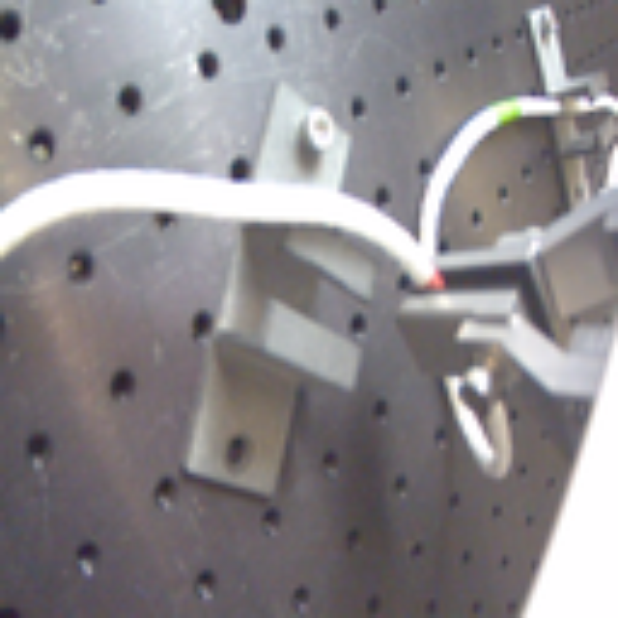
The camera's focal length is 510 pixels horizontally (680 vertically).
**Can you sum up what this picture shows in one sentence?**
A white cable runs across a dark metal board full of holes, passing over a grey bracket that is fixed to it and reaching another grey holder on the right.

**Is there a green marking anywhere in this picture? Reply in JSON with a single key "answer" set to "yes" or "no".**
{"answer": "yes"}

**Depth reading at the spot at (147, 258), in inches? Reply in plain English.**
I'd estimate 4.9 inches.

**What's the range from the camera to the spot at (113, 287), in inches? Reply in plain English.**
Roughly 4.7 inches from the viewpoint.

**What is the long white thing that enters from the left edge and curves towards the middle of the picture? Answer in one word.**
Cable

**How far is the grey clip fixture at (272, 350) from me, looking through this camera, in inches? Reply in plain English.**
Estimated at 4.6 inches.

